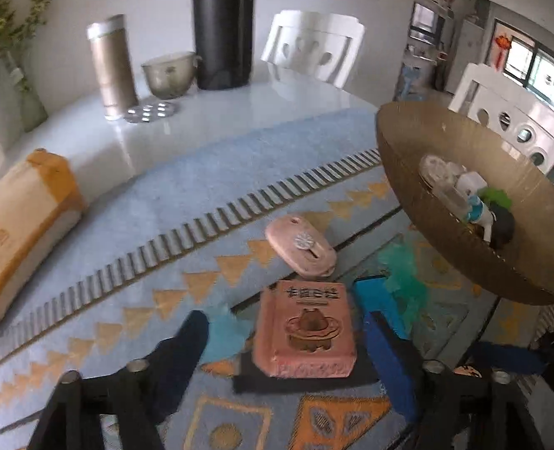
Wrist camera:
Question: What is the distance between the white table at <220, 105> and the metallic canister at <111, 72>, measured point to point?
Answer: 8.3 inches

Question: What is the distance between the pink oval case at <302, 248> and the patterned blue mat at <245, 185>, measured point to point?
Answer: 3.6 inches

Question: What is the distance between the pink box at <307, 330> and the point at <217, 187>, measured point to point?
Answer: 6.3 inches

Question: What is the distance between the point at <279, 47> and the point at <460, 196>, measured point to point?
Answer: 29.9 inches

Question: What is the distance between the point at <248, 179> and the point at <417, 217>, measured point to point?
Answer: 6.0 inches

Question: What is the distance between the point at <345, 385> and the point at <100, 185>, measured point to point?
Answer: 11.7 inches

